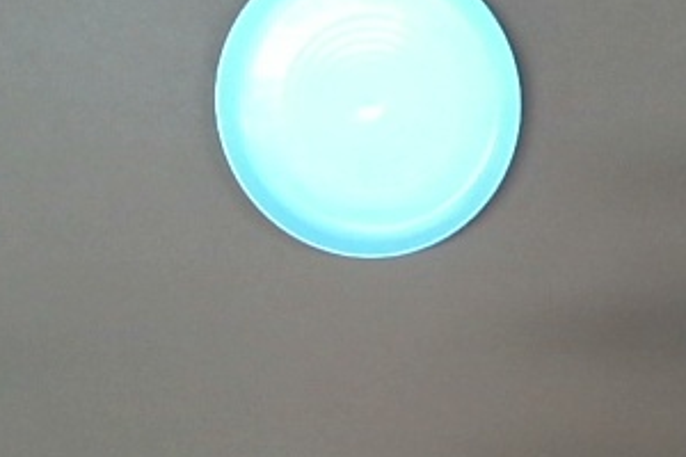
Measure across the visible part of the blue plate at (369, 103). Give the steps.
Actual span: about 18.9 cm
Edges: (213, 101), (522, 101)
Apparent span = 522 - 213 = 309 px
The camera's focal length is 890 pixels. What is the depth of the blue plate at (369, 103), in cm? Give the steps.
Distance from the camera = focal length * actual span / apparent span = 890 * 18.9 / 309 = 54.4 cm
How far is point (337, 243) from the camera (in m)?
0.560
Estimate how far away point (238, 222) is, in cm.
57.3
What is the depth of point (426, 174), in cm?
55.8
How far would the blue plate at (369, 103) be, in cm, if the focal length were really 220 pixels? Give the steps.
Distance from the camera = focal length * actual span / apparent span = 220 * 18.9 / 309 = 13.5 cm
